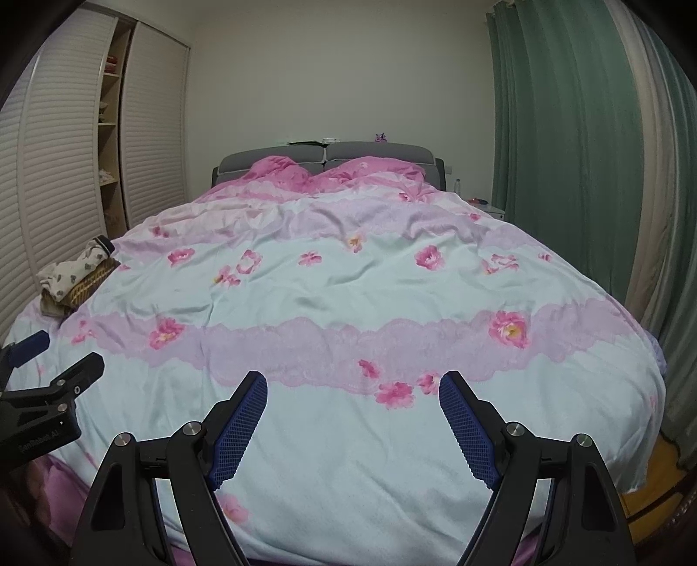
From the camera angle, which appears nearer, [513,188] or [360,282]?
[360,282]

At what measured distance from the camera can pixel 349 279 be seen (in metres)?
0.49

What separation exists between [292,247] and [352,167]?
941 millimetres

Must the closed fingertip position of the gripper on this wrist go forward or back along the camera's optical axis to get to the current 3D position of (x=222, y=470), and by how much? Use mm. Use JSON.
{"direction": "back", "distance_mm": 66}

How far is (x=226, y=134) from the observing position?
1.90 meters

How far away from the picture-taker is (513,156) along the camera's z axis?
1.67 metres

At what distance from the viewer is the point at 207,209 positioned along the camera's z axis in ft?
2.72

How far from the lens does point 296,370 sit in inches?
12.18

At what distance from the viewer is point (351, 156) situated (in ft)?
6.15

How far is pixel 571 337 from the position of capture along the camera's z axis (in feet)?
1.09

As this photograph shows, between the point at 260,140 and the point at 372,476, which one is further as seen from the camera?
the point at 260,140

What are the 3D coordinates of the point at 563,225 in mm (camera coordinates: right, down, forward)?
(1402, -496, 1326)

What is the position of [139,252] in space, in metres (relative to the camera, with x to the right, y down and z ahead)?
(-0.686, -0.154, 0.655)

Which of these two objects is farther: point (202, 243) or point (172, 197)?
point (172, 197)

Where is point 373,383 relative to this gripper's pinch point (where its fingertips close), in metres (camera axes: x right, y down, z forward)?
(0.023, 0.059, 0.167)

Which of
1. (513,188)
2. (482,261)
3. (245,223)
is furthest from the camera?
(513,188)

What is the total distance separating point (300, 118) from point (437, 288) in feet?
7.22

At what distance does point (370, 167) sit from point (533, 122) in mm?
1392

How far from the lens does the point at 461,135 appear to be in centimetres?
194.2

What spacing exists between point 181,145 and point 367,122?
174.1 centimetres

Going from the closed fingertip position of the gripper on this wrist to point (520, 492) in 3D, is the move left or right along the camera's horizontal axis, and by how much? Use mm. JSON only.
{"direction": "right", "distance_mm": 42}

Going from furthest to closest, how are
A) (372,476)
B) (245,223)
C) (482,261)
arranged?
(245,223)
(482,261)
(372,476)

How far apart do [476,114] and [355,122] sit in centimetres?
112.1

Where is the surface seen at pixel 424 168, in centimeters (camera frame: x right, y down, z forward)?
(57.2, -103.9, 188.5)

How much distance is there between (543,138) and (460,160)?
2.917ft

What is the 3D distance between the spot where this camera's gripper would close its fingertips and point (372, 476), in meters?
0.12

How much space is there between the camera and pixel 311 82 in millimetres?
1751
